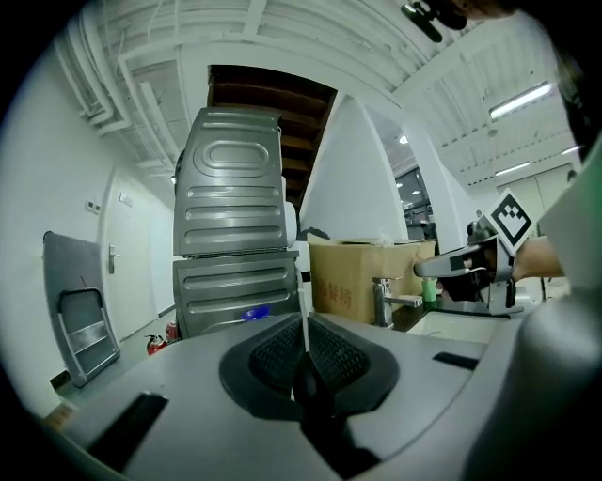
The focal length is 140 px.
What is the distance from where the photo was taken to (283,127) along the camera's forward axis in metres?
1.306

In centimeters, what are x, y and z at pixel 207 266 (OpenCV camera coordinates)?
(-36.6, 9.3, 47.7)

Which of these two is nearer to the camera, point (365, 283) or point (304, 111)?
point (365, 283)

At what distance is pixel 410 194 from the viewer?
551.1 cm

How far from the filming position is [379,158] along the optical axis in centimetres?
97.0

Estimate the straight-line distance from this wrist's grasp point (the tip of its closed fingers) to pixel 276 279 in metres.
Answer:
0.493

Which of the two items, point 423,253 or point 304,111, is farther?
point 304,111

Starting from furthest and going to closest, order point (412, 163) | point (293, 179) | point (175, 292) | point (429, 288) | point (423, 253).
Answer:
point (412, 163), point (293, 179), point (423, 253), point (429, 288), point (175, 292)

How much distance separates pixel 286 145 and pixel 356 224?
1164mm

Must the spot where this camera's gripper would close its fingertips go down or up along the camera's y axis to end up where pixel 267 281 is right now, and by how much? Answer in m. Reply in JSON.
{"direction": "down", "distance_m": 0.108}

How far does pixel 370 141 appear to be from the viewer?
101.1 cm

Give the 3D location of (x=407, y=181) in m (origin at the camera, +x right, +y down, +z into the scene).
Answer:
(4.863, -2.826, 5.495)

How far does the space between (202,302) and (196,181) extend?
0.487 meters

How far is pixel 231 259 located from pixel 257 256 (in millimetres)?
101

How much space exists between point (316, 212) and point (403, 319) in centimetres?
171.9

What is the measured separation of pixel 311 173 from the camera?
1.803m

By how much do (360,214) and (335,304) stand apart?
0.882 m

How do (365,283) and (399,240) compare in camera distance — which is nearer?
(365,283)

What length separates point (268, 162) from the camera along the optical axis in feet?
2.065

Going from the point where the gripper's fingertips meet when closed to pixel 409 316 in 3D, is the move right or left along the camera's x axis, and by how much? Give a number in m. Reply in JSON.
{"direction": "right", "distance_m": 0.382}

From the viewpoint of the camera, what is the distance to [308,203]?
2157 millimetres

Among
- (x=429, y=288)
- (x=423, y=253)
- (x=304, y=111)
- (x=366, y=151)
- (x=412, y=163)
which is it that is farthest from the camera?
(x=412, y=163)

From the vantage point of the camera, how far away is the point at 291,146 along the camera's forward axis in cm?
144.2

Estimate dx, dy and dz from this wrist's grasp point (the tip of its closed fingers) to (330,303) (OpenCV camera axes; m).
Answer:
(0.133, 0.272, 0.593)

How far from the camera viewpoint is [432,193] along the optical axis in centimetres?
121.1

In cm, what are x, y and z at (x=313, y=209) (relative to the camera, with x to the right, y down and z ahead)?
(14.6, -46.9, 204.2)

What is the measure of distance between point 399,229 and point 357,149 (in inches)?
33.02
